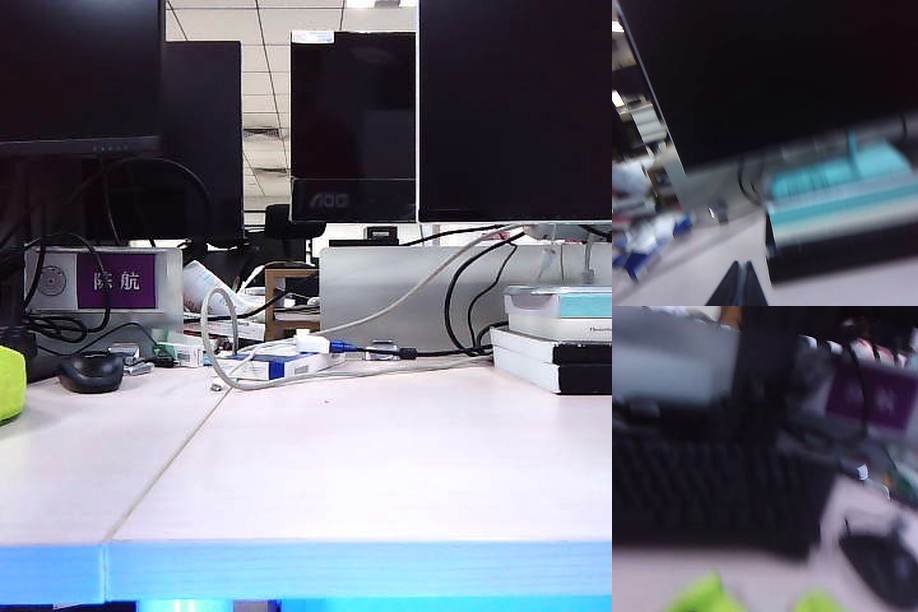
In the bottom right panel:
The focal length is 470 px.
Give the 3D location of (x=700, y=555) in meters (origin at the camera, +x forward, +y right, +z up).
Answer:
(0.479, -0.065, -0.097)

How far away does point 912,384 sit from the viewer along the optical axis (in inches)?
23.76

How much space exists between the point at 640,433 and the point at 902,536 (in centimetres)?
36.2

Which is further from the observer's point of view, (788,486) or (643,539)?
(788,486)

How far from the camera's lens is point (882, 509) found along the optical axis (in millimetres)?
609

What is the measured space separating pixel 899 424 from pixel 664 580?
1.209 ft

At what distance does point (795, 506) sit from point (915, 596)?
14.3 cm

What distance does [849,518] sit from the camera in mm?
579

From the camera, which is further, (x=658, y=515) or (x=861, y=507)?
(x=861, y=507)

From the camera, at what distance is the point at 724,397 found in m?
0.62

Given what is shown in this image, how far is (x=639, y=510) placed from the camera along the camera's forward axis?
45.9cm

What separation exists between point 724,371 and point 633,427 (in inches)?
5.85

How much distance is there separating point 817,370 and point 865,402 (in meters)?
0.08

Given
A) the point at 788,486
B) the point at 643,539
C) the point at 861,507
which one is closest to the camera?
the point at 643,539

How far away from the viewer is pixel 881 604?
468mm

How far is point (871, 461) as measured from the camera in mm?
662

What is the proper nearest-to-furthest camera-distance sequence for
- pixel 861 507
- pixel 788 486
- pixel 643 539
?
pixel 643 539 → pixel 788 486 → pixel 861 507

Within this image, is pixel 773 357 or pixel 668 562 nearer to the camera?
pixel 668 562

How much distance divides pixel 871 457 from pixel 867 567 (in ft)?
0.71

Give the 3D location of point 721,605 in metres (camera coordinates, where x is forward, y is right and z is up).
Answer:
(0.397, -0.037, -0.121)

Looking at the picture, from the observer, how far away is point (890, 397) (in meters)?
0.62

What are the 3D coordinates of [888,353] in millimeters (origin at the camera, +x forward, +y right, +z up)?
(635, 167, 144)

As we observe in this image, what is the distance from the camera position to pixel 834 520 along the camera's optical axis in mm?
569
